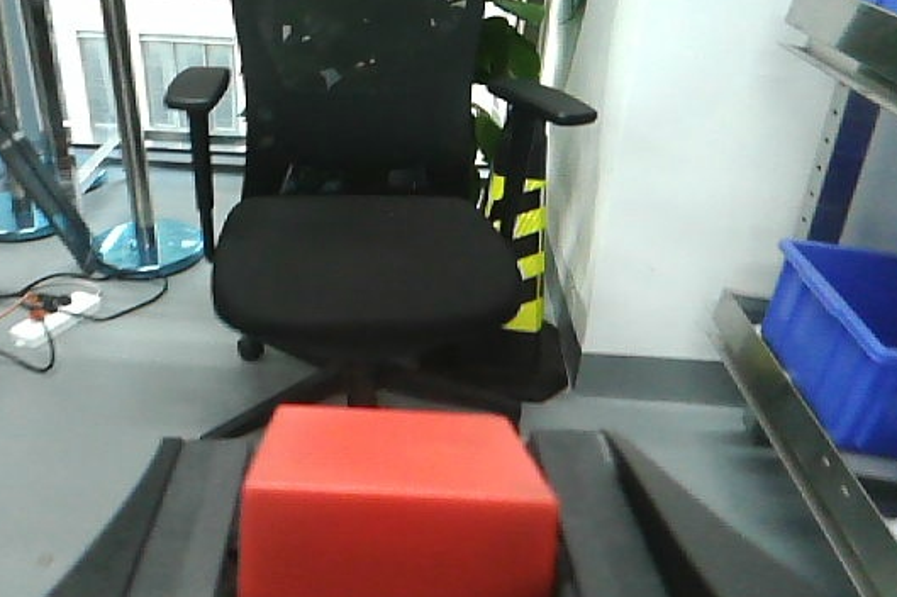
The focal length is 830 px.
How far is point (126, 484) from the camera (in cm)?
152.9
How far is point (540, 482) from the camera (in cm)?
9.8
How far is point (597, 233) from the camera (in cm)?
164.3
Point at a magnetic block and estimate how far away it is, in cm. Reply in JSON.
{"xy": [401, 535], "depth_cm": 8.4}
